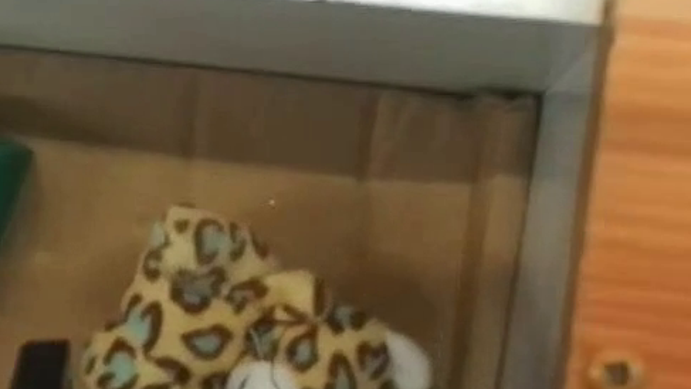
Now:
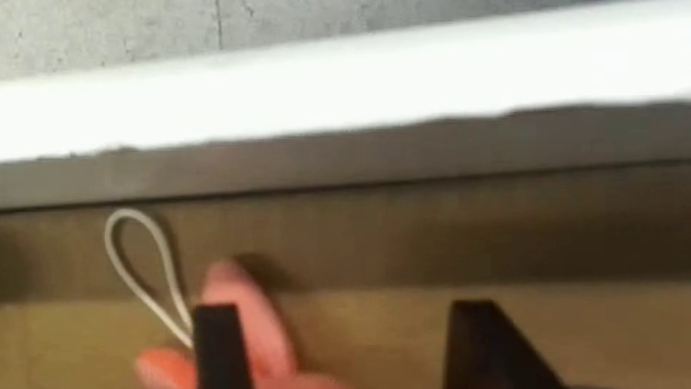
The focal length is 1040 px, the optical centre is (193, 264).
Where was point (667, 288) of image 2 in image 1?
[21, 140]
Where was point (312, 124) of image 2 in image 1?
out of view
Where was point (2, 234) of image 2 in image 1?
out of view
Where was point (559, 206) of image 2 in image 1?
out of view
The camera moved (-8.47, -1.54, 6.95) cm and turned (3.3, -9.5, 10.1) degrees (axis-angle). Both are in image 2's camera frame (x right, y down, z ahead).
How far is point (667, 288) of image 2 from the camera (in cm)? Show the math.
Same point in image 1: (21, 140)
Lens distortion: small
Without the rotation = (21, 140) rotated by (-3.3, 9.5, -10.1) degrees = (181, 218)
Disparity in x = 181 − 667 = -486 px
Pixels from centre = 181 − 193 = -12 px
Depth = (focal length × move right − pixels from centre × move ahead) ÷ disparity = (1040 × (-8.47) − (-12) × 6.95) ÷ (-486) = (-8808.8 − (-83.4)) ÷ (-486) = -8725.4 ÷ (-486) = 18.0 cm
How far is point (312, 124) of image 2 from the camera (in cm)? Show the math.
Same point in image 1: out of view, so can't triangulate
Depth ≈ 13.3 cm
